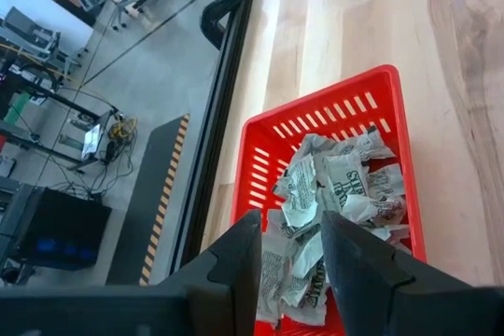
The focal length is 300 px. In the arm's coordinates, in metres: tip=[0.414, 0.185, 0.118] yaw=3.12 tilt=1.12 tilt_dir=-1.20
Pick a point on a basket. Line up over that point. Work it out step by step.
Basket: at (358, 104)
Where the gripper would land: (393, 285)
Gap right in the image: about 0.019 m, after correcting for the viewing angle (in raw pixels, the point is left of the landing spot)
Gap up in the image: about 0.101 m
Image right, in the arm's axes = (cos(yaw), sin(yaw)) = (cos(3.12), sin(3.12)) = (-1.000, 0.022)
Image up, in the arm's axes = (-sin(yaw), cos(yaw)) = (-0.022, -1.000)
Move = gap right * image right + gap up * image up = 0.019 * (-1.000, 0.022) + 0.101 * (-0.022, -1.000) = (-0.021, -0.101) m
Goal = tip + move = (0.414, 0.185) + (-0.021, -0.101) = (0.393, 0.084) m
Length of the move = sqrt((-0.021)^2 + (-0.101)^2) = 0.103 m
Lined up to begin with (within 0.02 m)? 0.103 >= 0.02, so no
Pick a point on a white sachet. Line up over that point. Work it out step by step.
White sachet: at (385, 178)
Where the gripper would land: (393, 285)
Gap right in the image: about 0.016 m, after correcting for the viewing angle (in raw pixels, the point is left of the landing spot)
Gap up in the image: about 0.059 m
Image right, in the arm's axes = (cos(yaw), sin(yaw)) = (cos(3.12), sin(3.12)) = (-1.000, 0.022)
Image up, in the arm's axes = (-sin(yaw), cos(yaw)) = (-0.022, -1.000)
Move = gap right * image right + gap up * image up = 0.016 * (-1.000, 0.022) + 0.059 * (-0.022, -1.000) = (-0.017, -0.059) m
Goal = tip + move = (0.414, 0.185) + (-0.017, -0.059) = (0.397, 0.126) m
Length of the move = sqrt((-0.017)^2 + (-0.059)^2) = 0.061 m
Lined up to begin with (within 0.02 m)? 0.061 >= 0.02, so no
